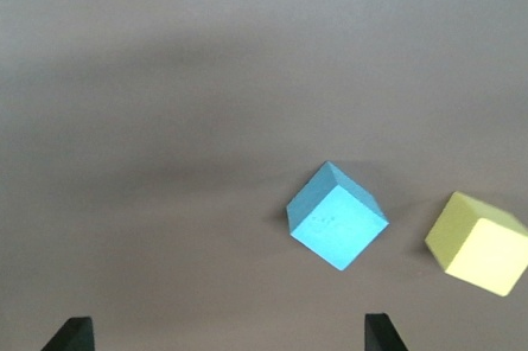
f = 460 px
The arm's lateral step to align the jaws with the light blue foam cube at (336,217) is 76 mm right.
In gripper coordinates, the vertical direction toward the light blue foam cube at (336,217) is down.
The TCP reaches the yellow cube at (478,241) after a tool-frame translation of 200 mm right, 42 mm down and 225 mm forward.
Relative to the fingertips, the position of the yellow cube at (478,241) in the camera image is higher.
